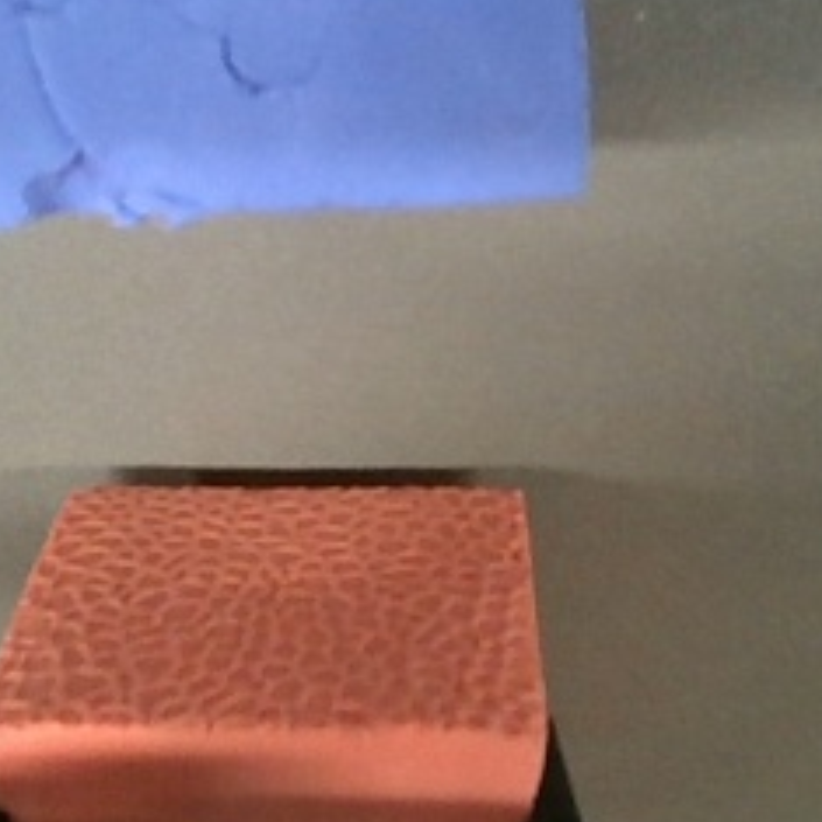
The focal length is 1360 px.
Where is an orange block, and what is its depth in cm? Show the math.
Pixel: (253, 739)
Opposite edges: (12, 815), (522, 815)
Span in pixels = 522 - 12 = 510 px
Physical span ~ 5.0 cm
Distance = focal length * physical span / span in pixels = 1360 * 5.0 / 510 = 13.3 cm
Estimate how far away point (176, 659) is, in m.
0.139
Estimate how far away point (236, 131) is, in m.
0.113
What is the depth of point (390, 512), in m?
0.170
